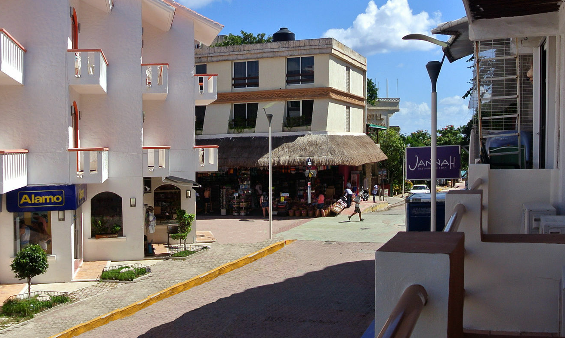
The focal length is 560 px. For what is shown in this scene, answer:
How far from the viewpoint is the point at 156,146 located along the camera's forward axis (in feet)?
62.0

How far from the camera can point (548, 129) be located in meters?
8.79

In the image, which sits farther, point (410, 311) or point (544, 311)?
point (544, 311)

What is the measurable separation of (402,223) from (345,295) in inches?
473

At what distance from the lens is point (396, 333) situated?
1798mm

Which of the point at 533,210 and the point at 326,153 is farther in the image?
the point at 326,153

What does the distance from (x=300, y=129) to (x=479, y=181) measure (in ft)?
73.7

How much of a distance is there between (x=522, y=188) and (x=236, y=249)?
12624 mm

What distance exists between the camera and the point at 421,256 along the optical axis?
2216 millimetres

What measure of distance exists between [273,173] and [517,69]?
1574 cm

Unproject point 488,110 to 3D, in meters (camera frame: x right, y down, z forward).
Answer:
(6.45, -1.87, 18.10)

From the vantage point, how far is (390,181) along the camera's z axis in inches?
1515

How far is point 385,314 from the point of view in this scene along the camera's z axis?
7.42 feet

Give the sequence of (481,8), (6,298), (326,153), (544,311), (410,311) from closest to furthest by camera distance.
(410,311) → (544,311) → (481,8) → (6,298) → (326,153)

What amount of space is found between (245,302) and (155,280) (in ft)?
9.89

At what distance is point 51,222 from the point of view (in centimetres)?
1491

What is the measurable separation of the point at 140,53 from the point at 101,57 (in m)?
2.01

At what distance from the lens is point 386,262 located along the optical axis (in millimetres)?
2217

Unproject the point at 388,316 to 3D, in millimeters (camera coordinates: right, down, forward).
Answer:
(397, 552, 2179)

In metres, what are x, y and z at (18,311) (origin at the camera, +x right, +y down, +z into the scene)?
(-5.69, 3.06, 11.97)

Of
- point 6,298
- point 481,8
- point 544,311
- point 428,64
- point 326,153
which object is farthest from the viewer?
point 326,153

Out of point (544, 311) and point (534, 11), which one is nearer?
point (544, 311)

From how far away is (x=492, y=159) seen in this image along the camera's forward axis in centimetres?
1260
